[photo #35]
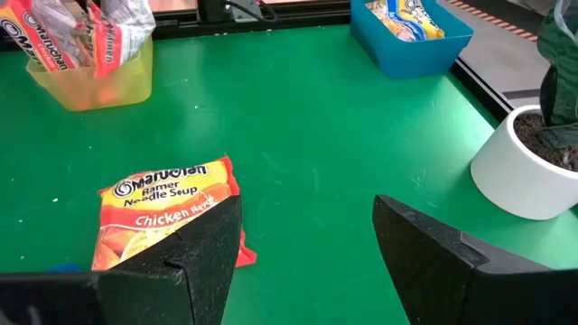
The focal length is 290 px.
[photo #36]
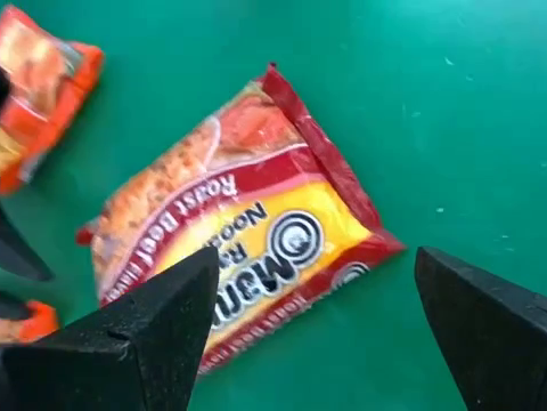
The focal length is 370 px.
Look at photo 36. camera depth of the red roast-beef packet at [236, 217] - 0.164 m.
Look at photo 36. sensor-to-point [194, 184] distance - 0.178 m.
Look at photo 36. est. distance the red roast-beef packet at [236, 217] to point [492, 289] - 0.109 m.
